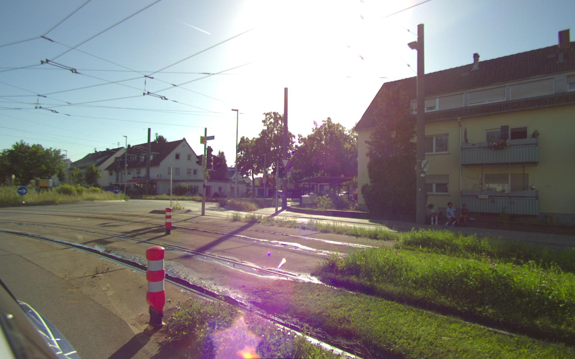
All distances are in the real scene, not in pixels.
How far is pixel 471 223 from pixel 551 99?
9167mm

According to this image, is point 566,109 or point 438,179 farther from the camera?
point 438,179

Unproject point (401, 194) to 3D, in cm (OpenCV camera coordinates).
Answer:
(674, 88, 1696)

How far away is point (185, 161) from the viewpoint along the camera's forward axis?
57.9 m

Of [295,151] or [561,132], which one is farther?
[295,151]

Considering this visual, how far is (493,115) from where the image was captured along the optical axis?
18.5 meters

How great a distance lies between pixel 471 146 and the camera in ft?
59.2

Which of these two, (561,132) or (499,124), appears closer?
(561,132)

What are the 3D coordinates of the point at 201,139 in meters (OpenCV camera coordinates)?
(-4.24, -1.98, 15.50)

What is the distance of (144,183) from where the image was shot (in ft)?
189

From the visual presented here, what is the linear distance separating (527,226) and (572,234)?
4.48 ft

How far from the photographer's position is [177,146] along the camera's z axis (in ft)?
186

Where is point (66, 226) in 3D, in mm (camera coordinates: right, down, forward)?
(-7786, 1697, 10736)

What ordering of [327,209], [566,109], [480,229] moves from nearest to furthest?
[480,229] → [566,109] → [327,209]

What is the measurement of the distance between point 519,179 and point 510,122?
3344 mm

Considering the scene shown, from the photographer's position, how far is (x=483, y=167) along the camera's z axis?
18736 mm

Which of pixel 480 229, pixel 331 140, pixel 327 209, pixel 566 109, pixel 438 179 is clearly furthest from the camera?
pixel 331 140

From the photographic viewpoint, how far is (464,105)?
64.7 ft

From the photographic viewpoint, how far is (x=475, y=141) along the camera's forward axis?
19058mm

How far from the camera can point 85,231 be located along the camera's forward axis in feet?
32.3

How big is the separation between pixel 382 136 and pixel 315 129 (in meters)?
29.7

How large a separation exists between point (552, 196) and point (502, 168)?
2.68m

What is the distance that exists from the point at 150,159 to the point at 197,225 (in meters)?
51.5
